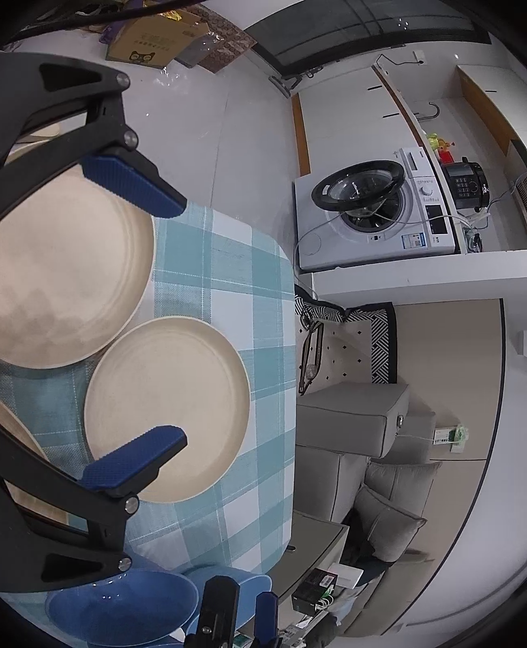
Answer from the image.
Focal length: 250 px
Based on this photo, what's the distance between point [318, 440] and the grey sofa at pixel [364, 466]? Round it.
Just about 48 cm.

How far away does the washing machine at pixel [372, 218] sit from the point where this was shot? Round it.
That's 105 cm.

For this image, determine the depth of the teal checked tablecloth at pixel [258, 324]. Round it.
It's about 36 cm away.

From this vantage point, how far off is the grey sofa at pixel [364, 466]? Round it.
It's roughly 112 cm from the lens.

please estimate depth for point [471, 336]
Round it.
Depth: 111 cm.

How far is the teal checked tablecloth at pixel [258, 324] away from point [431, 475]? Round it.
I get 143 cm.

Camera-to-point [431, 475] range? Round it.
It's roughly 94 cm from the lens.

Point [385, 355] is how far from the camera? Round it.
It's 147 cm away.

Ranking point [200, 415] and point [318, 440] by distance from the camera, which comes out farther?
Point [318, 440] is more distant.

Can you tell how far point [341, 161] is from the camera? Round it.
Around 126 cm.

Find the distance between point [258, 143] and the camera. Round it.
Roughly 115 cm from the viewpoint.

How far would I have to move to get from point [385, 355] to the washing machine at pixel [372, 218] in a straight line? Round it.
Close to 88 cm.

